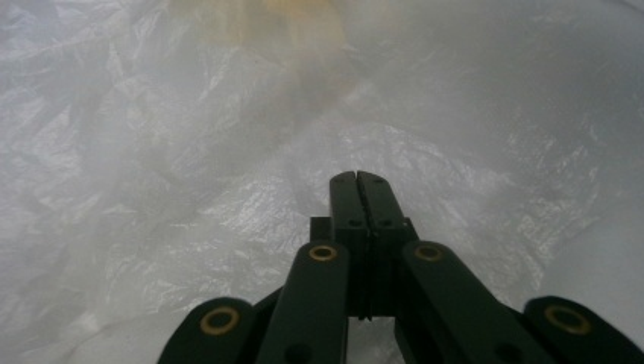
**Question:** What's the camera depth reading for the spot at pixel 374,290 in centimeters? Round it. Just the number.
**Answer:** 8

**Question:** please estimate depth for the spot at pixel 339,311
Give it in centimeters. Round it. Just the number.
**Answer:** 6

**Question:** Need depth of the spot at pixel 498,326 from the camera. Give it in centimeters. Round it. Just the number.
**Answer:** 5

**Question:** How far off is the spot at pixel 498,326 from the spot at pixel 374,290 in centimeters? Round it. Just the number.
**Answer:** 3

